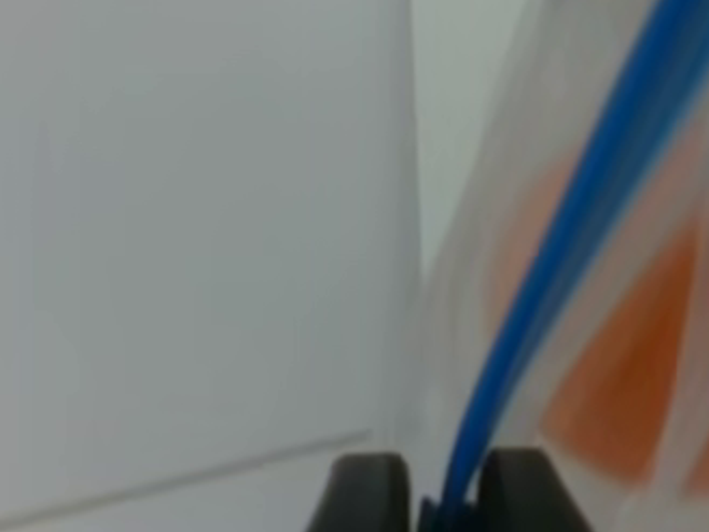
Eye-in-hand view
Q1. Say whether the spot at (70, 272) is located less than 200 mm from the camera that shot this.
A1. No

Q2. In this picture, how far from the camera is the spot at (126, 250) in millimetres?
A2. Approx. 458 mm

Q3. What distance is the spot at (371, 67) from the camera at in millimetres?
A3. Approx. 472 mm

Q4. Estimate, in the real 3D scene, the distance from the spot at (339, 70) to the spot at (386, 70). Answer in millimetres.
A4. Approx. 20 mm

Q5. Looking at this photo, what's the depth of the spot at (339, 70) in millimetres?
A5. Approx. 466 mm

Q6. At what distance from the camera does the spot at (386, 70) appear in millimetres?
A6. Approx. 476 mm

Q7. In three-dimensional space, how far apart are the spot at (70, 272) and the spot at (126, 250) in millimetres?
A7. Approx. 20 mm

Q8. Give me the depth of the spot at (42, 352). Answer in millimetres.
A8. Approx. 464 mm

